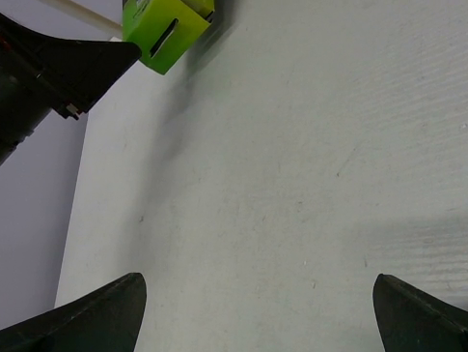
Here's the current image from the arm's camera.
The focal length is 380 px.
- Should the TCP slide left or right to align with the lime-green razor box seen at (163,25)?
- Left.
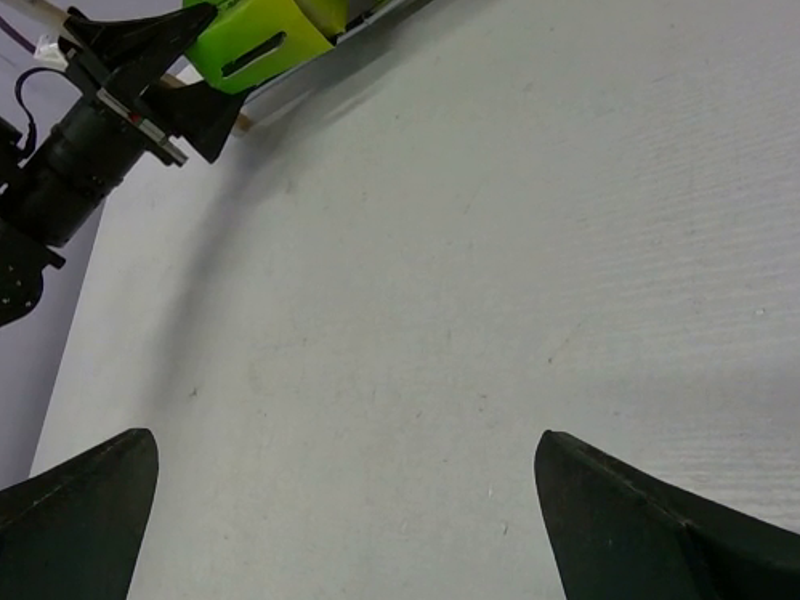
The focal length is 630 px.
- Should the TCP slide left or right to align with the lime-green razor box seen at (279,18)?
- Left.
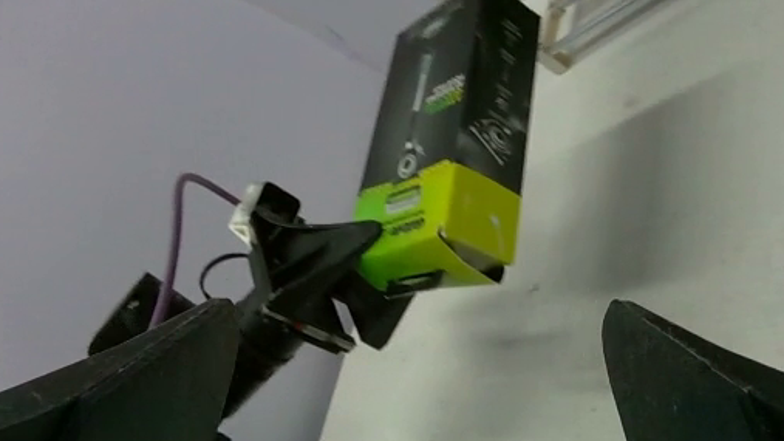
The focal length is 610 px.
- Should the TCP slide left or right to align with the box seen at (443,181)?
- Right.
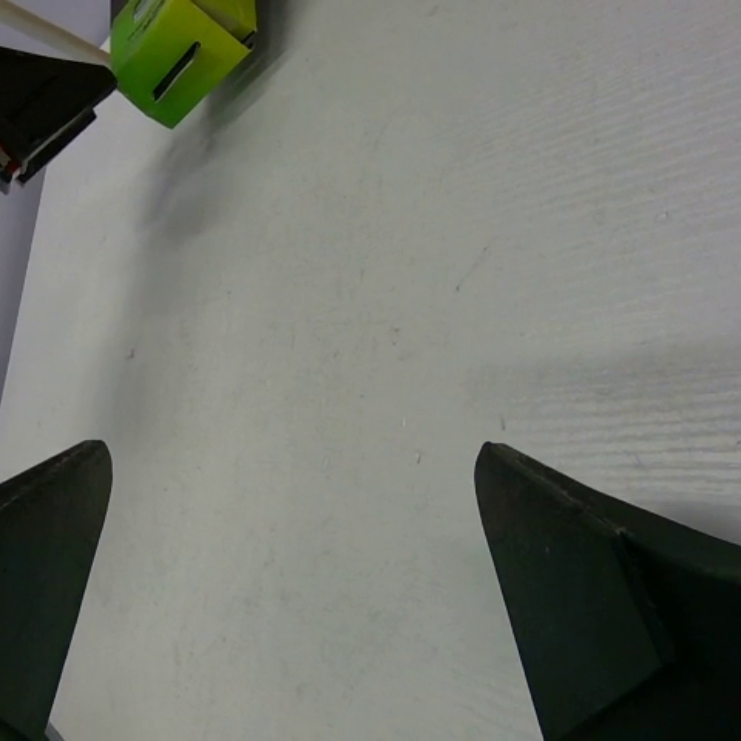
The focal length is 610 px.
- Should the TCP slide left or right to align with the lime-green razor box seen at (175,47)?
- Left.
